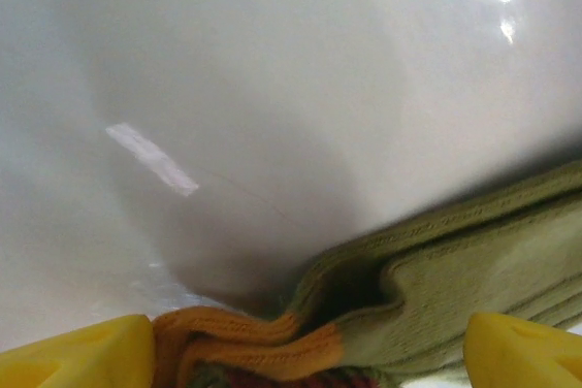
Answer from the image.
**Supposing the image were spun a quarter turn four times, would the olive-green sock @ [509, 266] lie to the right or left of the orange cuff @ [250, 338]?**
Right.

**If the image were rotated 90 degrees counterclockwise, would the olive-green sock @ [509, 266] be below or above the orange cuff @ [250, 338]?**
Above.

